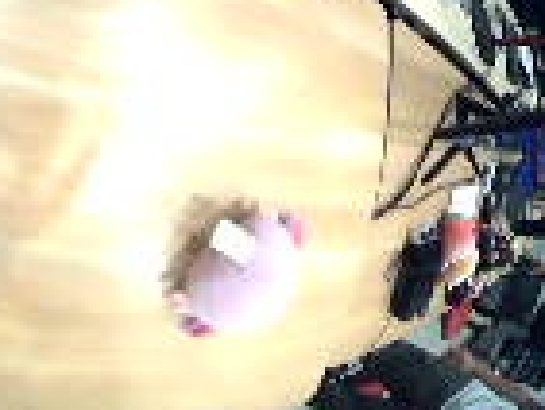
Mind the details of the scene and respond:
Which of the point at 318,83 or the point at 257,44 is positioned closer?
the point at 257,44

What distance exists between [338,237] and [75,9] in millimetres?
456

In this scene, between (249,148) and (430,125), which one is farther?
(430,125)

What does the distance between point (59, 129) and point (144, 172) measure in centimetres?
9.5

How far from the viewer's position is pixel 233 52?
295 millimetres

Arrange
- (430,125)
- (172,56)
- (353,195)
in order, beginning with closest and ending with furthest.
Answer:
(172,56) < (353,195) < (430,125)

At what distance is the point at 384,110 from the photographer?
473 millimetres

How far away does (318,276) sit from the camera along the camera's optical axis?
460 mm

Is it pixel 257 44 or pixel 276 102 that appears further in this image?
pixel 276 102

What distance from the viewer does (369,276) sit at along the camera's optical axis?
62.2cm

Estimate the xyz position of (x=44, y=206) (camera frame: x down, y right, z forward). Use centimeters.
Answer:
(1.8, -20.9, 22.7)

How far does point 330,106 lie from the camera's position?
39.7 centimetres

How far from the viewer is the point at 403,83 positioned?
1.884 feet

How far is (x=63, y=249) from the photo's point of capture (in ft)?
0.817

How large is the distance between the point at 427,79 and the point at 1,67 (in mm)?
799

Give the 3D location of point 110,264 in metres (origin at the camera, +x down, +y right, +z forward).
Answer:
(0.072, -0.159, 0.280)

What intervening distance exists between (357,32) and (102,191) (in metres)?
0.425

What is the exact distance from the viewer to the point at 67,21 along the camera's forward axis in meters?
0.186

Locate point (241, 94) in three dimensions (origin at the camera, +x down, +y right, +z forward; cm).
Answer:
(-12.2, -3.2, 31.5)

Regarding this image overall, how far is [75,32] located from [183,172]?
183 mm

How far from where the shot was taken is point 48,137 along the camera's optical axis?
0.211m

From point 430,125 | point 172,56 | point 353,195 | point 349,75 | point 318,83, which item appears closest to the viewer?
point 172,56

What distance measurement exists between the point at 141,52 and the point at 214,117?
0.107 meters
